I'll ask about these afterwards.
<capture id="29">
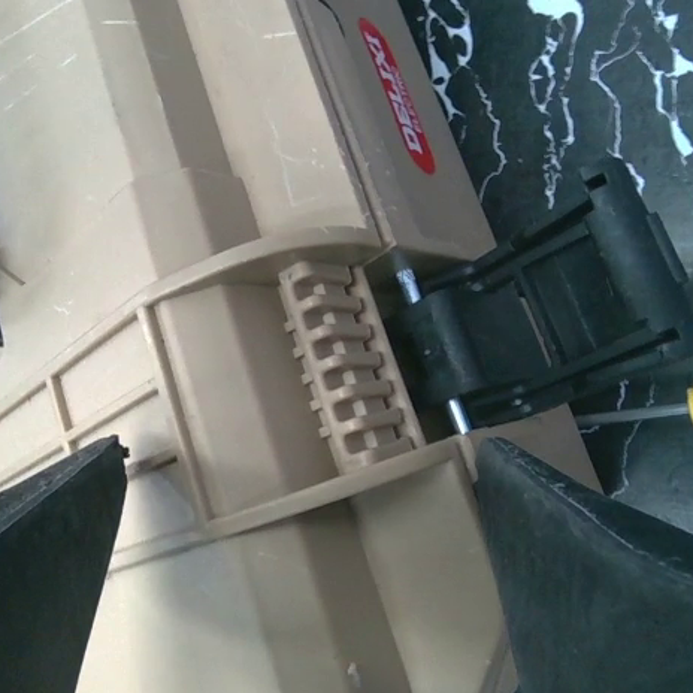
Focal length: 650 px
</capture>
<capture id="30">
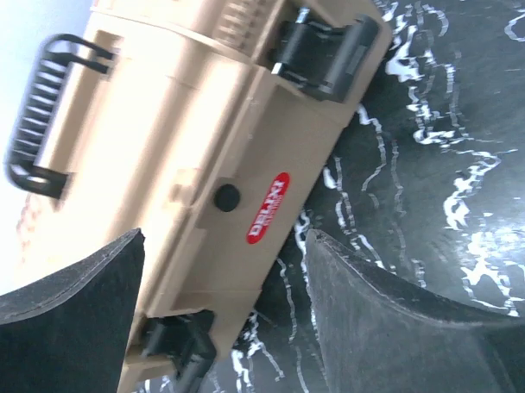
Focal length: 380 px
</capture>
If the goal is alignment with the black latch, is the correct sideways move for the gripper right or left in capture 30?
Left
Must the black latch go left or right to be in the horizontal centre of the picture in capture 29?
Left
